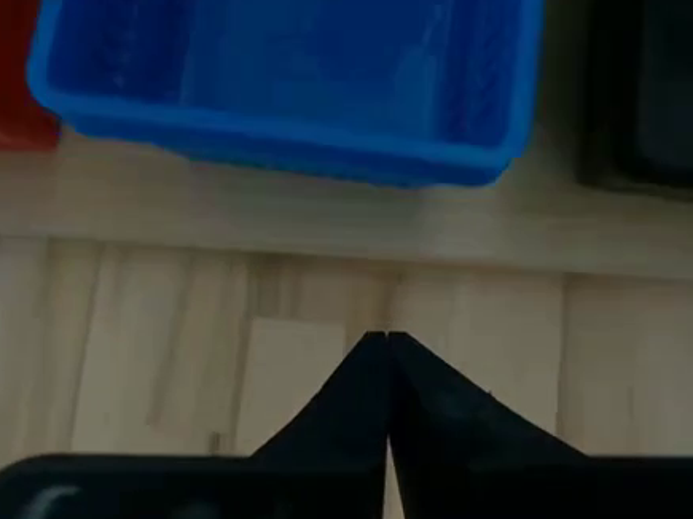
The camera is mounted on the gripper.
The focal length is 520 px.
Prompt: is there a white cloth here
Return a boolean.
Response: false

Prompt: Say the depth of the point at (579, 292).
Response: ~223 millimetres

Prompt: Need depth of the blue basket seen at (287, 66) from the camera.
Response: ~188 millimetres

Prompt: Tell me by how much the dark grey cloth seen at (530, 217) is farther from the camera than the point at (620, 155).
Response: no dark grey cloth in this image

